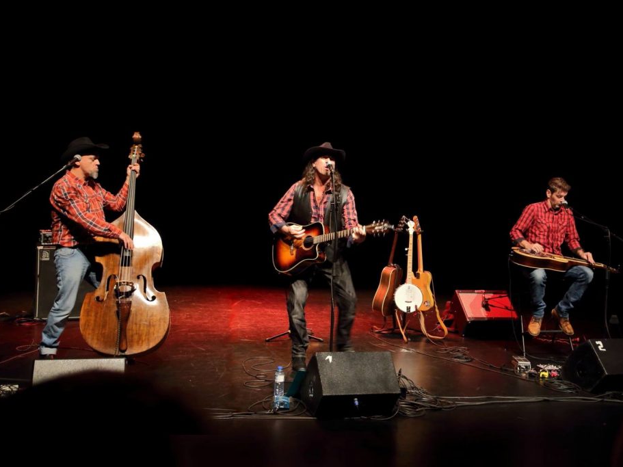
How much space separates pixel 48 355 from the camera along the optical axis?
4.33 meters

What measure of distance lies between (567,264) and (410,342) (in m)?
2.06

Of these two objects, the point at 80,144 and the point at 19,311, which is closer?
the point at 80,144

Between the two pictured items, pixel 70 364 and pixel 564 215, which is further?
pixel 564 215

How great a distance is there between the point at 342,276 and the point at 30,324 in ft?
13.8

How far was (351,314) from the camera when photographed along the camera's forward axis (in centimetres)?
433

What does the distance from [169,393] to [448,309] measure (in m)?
6.23

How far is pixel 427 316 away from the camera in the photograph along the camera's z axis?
7.43 m

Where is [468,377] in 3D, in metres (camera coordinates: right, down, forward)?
(1.46, 1.34, 4.50)

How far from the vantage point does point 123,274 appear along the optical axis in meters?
4.15

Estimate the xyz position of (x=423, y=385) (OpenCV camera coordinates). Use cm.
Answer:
(98, 132, 423)

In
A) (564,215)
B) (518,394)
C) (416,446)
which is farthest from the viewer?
(564,215)

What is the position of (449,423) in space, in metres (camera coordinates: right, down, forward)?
(0.98, 1.35, 3.43)

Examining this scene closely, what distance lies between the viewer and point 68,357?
481 cm

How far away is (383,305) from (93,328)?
321cm

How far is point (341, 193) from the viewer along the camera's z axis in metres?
4.39

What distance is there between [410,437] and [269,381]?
147 centimetres

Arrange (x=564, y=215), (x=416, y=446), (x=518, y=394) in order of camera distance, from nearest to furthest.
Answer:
1. (x=416, y=446)
2. (x=518, y=394)
3. (x=564, y=215)

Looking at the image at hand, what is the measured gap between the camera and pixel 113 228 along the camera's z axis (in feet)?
13.6

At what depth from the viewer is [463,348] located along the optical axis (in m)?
5.51

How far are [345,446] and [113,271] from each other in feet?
7.94

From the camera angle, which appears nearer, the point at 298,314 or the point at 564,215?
the point at 298,314

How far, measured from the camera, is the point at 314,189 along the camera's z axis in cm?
459
